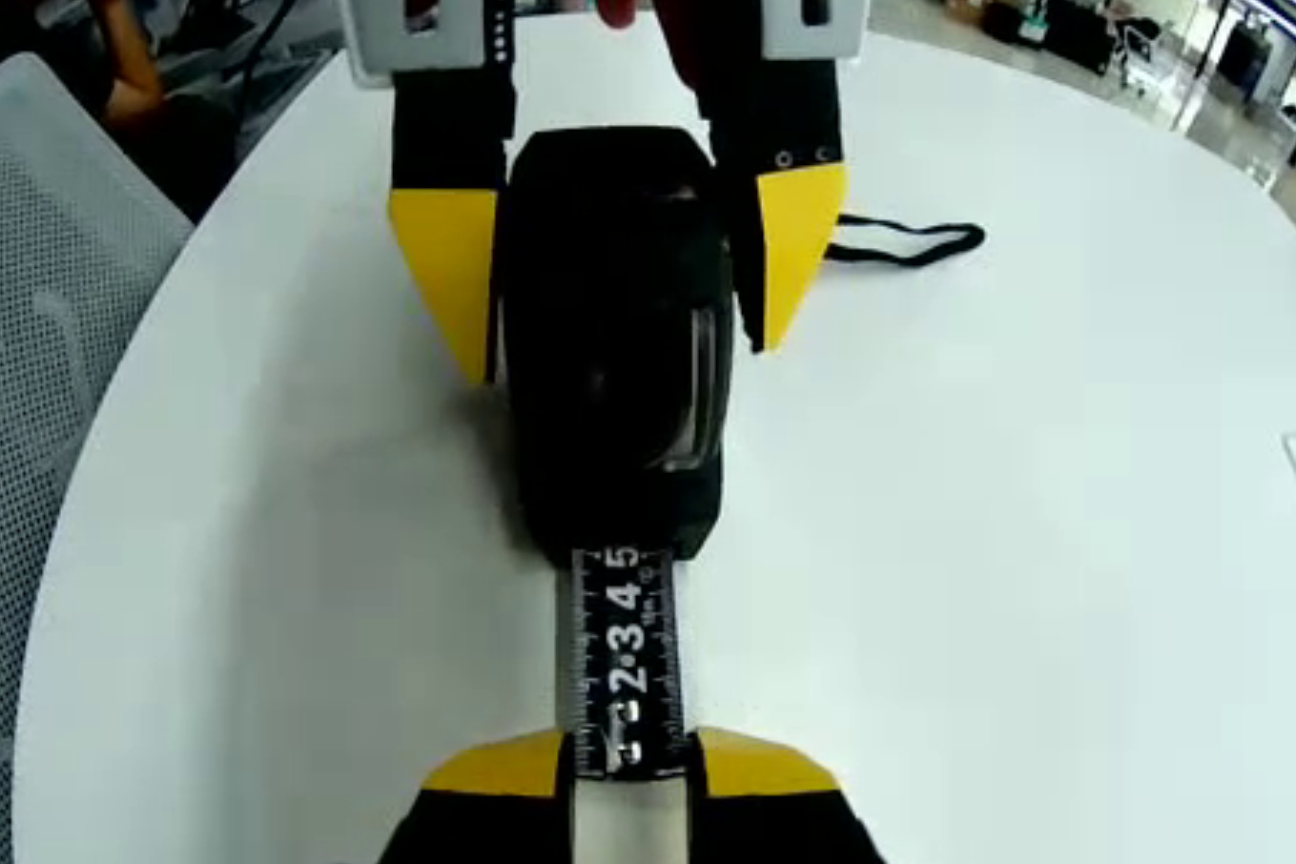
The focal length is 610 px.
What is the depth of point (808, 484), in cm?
16.9
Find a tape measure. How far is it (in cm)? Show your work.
Pixel: (622, 587)
Edge pixels: (570, 667), (676, 660)
Apparent size = √((676 - 570)² + (667 - 660)²) = 106 px
Physical size ≈ 2.2 cm
Depth = focal length · physical size / apparent size = 610 · 2.2 / 106 = 12.7 cm
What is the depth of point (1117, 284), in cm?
23.7
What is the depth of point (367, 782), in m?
0.120
